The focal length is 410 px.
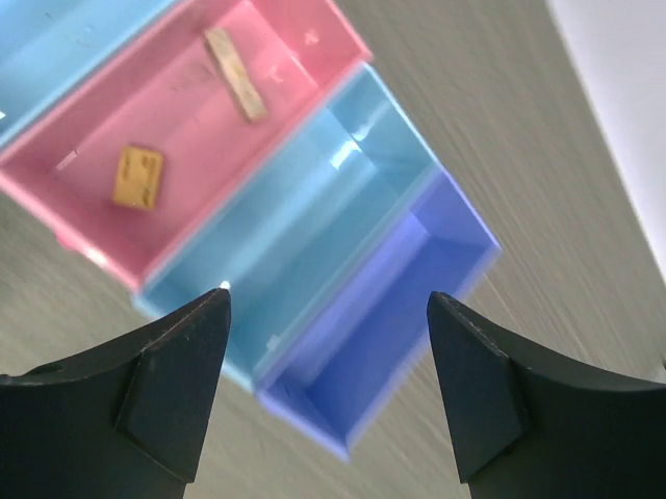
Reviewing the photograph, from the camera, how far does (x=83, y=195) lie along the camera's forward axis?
0.746 feet

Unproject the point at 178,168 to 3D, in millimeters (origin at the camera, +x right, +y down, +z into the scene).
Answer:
(-95, -49, 246)

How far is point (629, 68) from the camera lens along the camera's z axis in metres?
0.357

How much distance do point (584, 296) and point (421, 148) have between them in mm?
298

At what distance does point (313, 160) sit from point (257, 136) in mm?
41

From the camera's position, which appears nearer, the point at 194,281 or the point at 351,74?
the point at 351,74

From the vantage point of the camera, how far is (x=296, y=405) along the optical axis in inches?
9.50

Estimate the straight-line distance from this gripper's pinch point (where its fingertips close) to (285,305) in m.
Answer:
0.100

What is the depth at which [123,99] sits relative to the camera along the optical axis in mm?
226

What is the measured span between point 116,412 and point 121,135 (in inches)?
8.02

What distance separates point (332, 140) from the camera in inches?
11.18

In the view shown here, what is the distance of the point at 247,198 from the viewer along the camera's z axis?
264 mm

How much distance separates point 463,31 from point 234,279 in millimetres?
260

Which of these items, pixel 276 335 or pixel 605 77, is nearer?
pixel 276 335

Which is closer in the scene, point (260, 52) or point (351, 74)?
point (351, 74)

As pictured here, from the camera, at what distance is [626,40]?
1.119 ft

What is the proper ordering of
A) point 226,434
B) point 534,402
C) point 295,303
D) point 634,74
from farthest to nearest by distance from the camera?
point 634,74
point 226,434
point 295,303
point 534,402

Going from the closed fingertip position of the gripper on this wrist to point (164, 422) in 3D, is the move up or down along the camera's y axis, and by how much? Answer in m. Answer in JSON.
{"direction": "down", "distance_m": 0.022}

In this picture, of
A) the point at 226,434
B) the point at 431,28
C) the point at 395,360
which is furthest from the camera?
the point at 431,28

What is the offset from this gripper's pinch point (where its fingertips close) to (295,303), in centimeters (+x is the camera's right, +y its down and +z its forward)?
(-2.0, 1.4, 8.9)

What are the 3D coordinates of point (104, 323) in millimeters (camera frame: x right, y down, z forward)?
(-138, 45, 243)

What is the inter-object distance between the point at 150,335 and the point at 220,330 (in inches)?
1.52

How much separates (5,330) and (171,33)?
0.604 ft

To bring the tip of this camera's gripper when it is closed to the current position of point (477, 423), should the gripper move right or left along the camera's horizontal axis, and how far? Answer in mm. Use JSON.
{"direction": "right", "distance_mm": 37}

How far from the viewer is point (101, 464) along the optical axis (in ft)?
0.226

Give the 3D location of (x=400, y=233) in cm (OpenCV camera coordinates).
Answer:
(5.1, -1.2, 31.6)

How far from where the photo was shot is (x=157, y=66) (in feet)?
0.753
